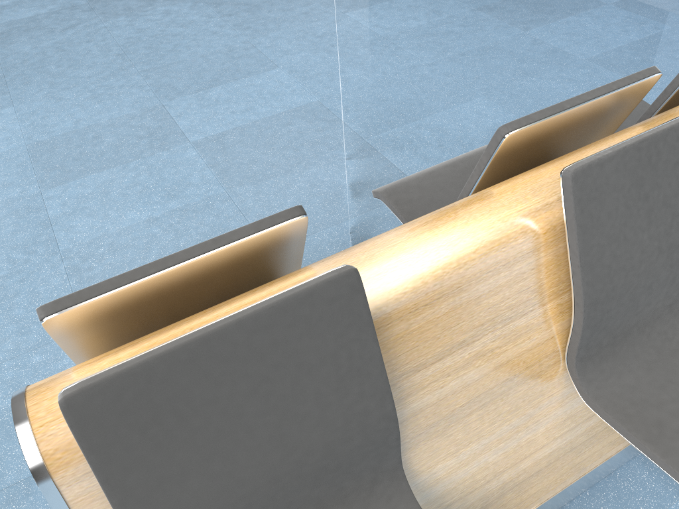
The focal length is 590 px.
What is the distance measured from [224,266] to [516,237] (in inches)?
23.3

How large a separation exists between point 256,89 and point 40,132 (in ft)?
3.91

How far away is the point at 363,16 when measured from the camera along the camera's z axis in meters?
4.06

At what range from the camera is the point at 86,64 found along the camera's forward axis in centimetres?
377

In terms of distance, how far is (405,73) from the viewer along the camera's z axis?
3.40 metres

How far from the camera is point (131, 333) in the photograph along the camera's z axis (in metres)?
1.14

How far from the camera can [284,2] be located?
14.3ft

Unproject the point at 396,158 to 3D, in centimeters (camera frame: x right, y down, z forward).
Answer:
(27, -45, 277)

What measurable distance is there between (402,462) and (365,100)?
234 cm

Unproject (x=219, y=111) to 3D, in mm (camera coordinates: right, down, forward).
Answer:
(-658, -785, 3214)

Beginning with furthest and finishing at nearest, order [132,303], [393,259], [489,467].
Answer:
[489,467], [393,259], [132,303]

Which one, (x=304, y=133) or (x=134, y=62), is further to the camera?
(x=134, y=62)

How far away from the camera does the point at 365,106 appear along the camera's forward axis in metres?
3.15

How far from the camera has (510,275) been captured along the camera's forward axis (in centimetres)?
122

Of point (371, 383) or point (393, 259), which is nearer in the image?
point (371, 383)

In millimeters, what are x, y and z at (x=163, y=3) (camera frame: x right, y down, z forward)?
(-1345, -1917, 4492)

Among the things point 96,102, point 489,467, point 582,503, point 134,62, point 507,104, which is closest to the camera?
point 489,467

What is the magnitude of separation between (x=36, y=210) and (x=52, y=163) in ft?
1.26

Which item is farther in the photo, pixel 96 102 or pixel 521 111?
pixel 96 102

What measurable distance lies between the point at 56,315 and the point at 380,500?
2.32 ft

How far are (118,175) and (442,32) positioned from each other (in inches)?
88.3

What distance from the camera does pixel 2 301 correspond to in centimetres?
224

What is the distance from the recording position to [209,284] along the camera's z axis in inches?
44.7
